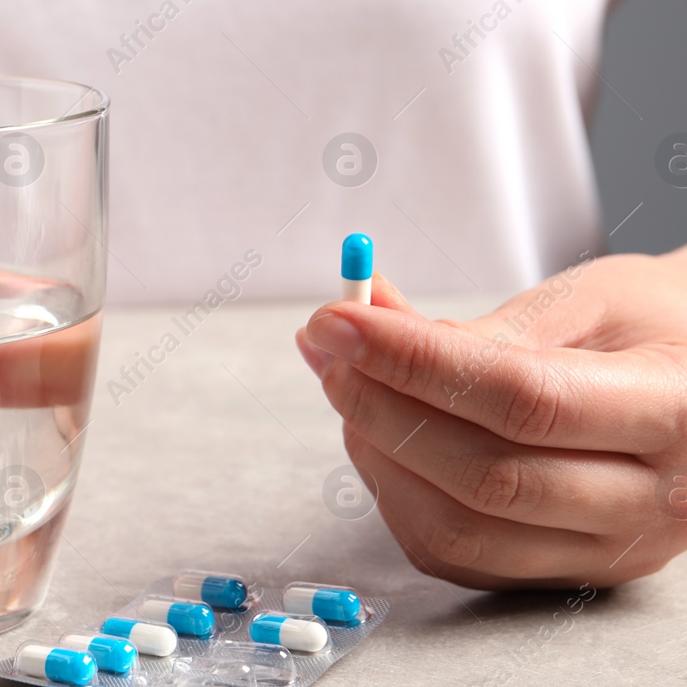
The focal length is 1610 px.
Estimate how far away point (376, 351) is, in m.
0.328
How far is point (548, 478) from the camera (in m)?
0.338
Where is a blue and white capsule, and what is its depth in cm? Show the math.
Position in the image: (56, 664)
Endpoints: (15, 655), (95, 672)
Size in pixels = √((95 − 15)² + (672 − 655)²) = 82 px
True size ≈ 1.6 cm
Distance from the camera = focal length × true size ÷ size in pixels = 1610 × 1.6 ÷ 82 = 31.4 cm
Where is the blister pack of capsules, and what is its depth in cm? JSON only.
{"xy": [201, 647], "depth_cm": 33.4}
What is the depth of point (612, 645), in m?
0.335
